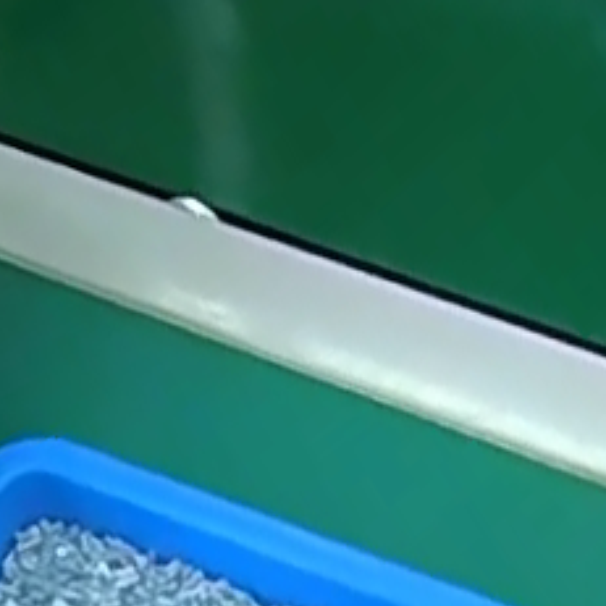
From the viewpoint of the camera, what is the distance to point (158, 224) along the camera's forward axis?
1.596 ft

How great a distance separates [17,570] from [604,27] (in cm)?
34.1

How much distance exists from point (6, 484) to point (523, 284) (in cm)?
41.7

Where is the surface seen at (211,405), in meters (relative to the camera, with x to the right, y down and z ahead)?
(-0.028, 0.031, 0.461)

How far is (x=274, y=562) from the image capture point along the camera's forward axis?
0.403m

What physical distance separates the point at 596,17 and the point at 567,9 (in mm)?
13

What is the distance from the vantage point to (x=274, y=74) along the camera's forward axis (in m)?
0.778

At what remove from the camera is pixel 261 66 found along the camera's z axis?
778 millimetres

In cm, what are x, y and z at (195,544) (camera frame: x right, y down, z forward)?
(-2.9, 6.5, 40.9)

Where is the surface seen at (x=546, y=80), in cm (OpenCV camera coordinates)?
(10.8, -9.8, 65.5)

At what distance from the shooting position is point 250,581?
0.403 meters

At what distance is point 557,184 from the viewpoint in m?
0.711

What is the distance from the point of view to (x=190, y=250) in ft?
1.637

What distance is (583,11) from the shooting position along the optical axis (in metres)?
0.613

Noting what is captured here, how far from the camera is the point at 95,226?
0.489 m
